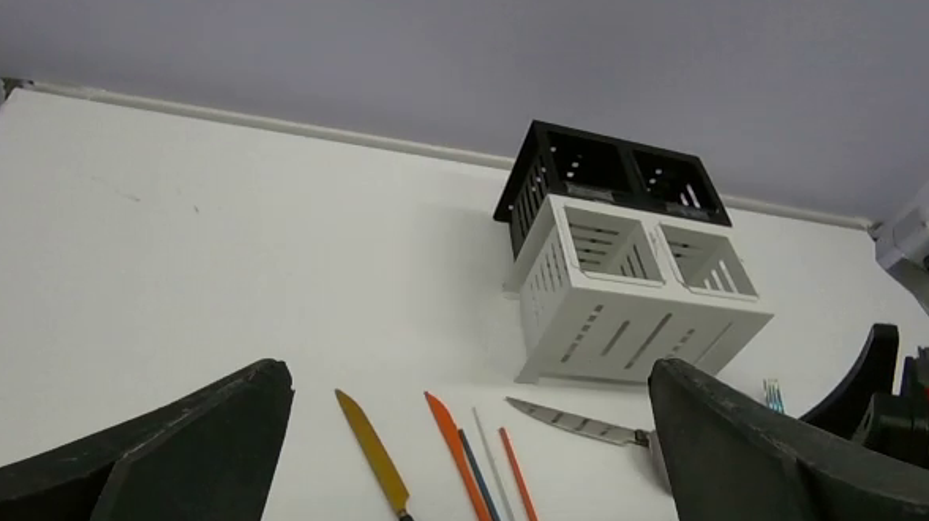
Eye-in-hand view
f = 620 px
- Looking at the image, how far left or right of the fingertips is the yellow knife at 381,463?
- The off-center distance of the yellow knife at 381,463 from the gripper centerline is 0.075 m left.
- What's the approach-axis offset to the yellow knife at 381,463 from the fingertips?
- The forward offset of the yellow knife at 381,463 from the gripper's fingertips along the gripper's pointing direction is 0.113 m.
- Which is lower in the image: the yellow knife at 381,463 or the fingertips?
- The yellow knife at 381,463 is lower in the image.
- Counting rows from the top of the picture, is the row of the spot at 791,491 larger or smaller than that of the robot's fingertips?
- The row number is larger for the spot at 791,491.
